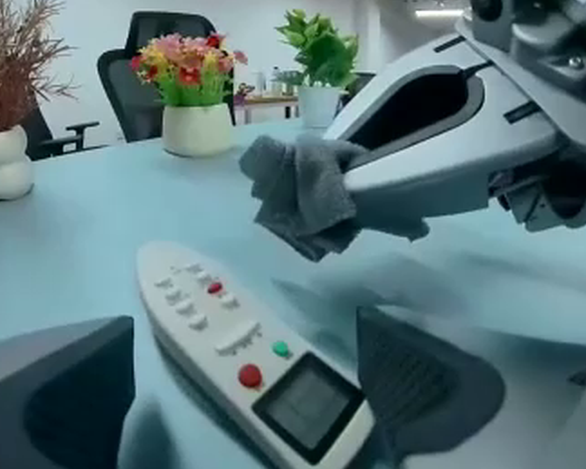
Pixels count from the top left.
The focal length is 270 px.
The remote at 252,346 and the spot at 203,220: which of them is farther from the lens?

The spot at 203,220

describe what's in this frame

A robot gripper holds a gray cloth over a light blue table, with a white remote in the foreground and potted plants and an office chair behind.

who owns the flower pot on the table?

I can't tell who owns it from a photo.

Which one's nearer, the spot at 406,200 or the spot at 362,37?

The spot at 406,200

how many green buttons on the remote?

There is one green button on it.

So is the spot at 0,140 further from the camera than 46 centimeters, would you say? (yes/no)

No

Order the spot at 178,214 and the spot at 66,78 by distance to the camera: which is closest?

The spot at 178,214

